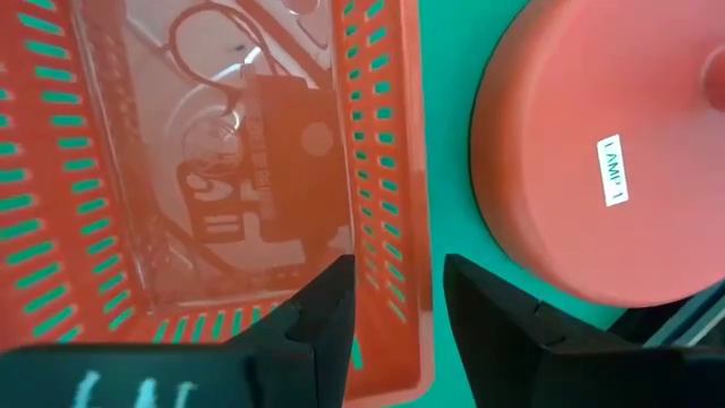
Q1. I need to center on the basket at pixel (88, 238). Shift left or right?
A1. Left.

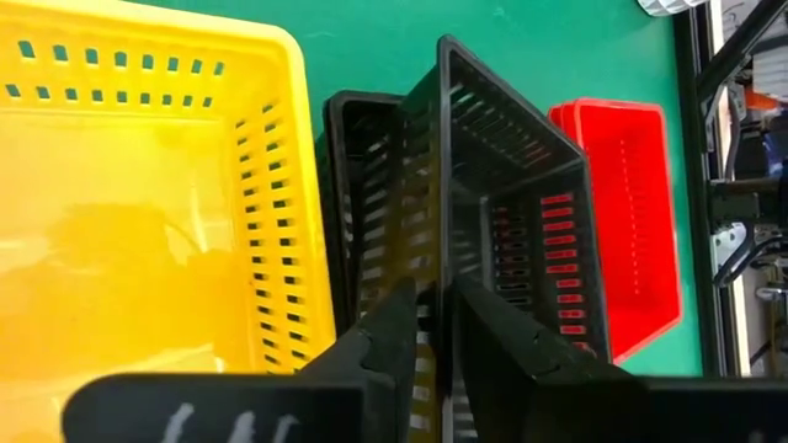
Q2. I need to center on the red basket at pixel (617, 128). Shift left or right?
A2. Right.

